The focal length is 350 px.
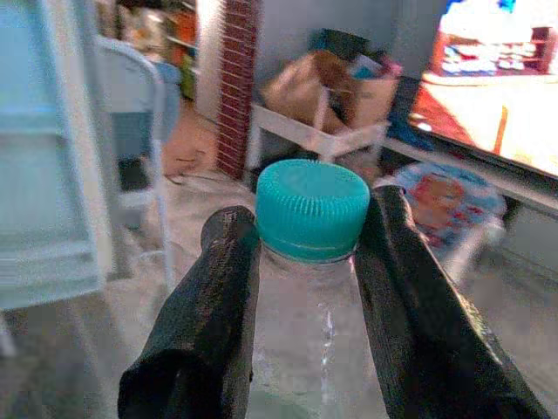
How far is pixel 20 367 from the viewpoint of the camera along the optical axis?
84.4 cm

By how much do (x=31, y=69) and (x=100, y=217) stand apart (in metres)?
0.260

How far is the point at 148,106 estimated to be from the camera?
82.7 centimetres

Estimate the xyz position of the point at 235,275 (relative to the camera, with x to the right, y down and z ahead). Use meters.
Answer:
(-0.008, 0.014, 0.069)

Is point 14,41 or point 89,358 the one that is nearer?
point 14,41

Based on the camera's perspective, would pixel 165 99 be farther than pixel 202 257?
Yes

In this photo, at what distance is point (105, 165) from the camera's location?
2.091ft

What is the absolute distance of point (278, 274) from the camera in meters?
0.093

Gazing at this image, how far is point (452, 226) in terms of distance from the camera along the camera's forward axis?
1166 millimetres

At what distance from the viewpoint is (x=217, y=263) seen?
0.071 metres

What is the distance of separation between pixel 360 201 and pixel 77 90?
1.792 ft

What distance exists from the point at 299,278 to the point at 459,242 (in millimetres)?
1108

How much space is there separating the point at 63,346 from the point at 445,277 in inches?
41.83

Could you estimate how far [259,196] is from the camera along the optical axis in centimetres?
9.1

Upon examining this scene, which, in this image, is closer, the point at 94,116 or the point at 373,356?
the point at 373,356

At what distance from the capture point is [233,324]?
0.201 ft

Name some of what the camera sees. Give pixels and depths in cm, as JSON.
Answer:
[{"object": "bottle", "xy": [306, 288], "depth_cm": 9.6}]

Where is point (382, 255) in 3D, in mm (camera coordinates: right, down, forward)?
(22, 11, 75)
